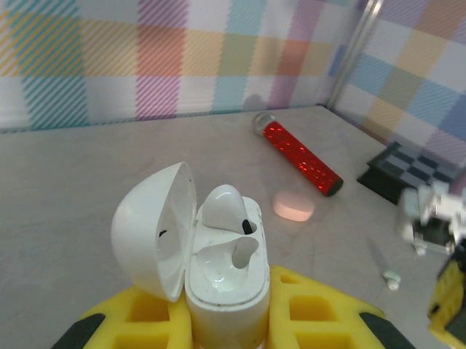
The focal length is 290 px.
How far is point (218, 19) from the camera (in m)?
0.542
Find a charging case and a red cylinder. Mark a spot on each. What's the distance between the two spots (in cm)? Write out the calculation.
Charging case: pixel (224, 287), depth ≈ 6.4 cm
Red cylinder: pixel (301, 158), depth ≈ 51.1 cm
Gap across the image ≈ 14.2 cm
Depth gap = 51.1 − 6.4 = 44.7 cm
Distance = √(gap across the image² + depth gap²) = √(14.2² + 44.7²) = 46.9 cm
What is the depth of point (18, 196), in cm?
34.4
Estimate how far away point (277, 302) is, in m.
0.065
